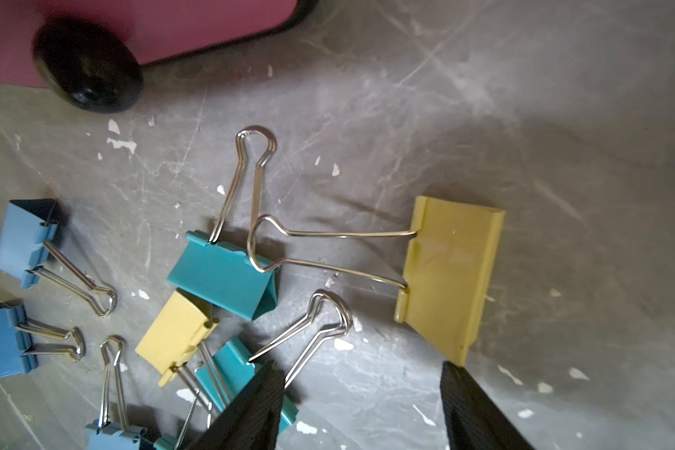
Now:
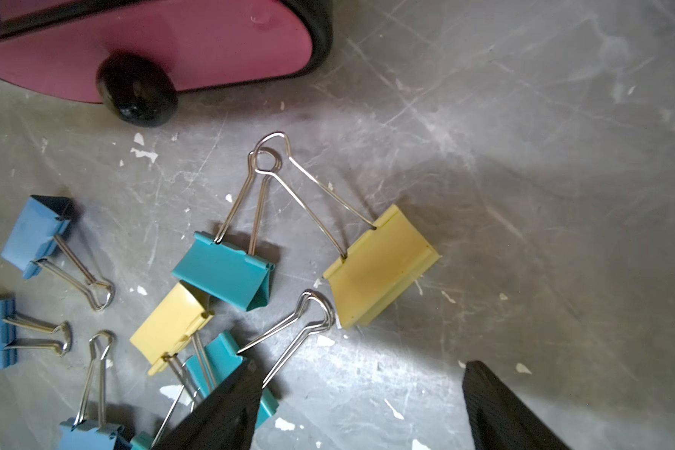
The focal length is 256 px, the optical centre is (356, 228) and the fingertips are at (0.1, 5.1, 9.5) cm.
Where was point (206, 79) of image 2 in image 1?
[174, 45]
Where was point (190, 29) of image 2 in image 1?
out of view
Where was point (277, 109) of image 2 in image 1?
[265, 76]
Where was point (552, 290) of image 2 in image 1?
[620, 284]
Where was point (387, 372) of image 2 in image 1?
[415, 378]
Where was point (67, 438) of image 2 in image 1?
[94, 442]
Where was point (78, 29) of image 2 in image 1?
out of view
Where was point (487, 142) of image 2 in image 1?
[537, 97]
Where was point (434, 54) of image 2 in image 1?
out of view
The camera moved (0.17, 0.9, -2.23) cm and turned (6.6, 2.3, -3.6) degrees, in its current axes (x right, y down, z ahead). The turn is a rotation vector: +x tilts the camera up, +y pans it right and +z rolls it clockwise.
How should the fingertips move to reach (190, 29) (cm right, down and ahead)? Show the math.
In image 1: out of view, so can't triangulate
Estimated depth ≈ 10.1 cm
Right of the camera ≈ -6.6 cm
Down from the camera ≈ -7.3 cm
Offset = (right, down, depth) - fingertips = (-6.6, -7.3, 10.1) - (0.1, 5.1, 9.5) = (-6.7, -12.4, 0.6) cm
Would closing now pinch that exact spot? no
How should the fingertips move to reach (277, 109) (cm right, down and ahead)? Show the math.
In image 1: (265, 76)
Lens distortion: small
With the camera's turn undone = (265, 76) rotated by (-6.6, -2.3, 3.6) degrees = (268, 106)
Shift in x = 268 - 277 = -9 px, too small to triangulate
Estimated depth ≈ 14.6 cm
Right of the camera ≈ -4.5 cm
Down from the camera ≈ -6.3 cm
Offset = (right, down, depth) - fingertips = (-4.5, -6.3, 14.6) - (0.1, 5.1, 9.5) = (-4.6, -11.4, 5.1) cm
Would closing now pinch that exact spot? no
